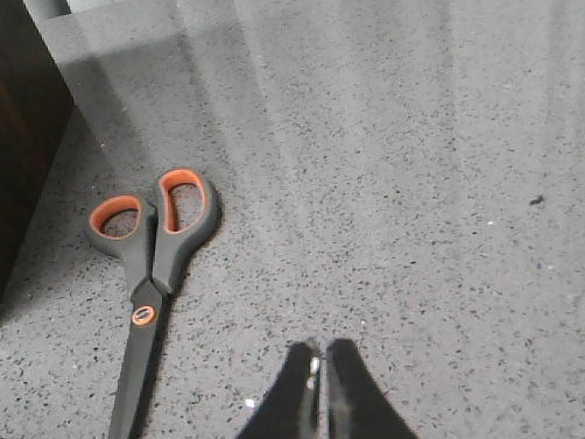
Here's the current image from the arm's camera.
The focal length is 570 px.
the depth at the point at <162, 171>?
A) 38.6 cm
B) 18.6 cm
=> A
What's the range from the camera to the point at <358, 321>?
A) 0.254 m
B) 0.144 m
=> A
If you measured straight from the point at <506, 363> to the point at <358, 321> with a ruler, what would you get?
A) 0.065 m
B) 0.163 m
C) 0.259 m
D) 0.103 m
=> A
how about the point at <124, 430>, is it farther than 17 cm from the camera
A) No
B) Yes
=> B
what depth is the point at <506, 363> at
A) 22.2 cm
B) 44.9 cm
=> A
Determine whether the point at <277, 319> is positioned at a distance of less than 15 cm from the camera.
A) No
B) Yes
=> A
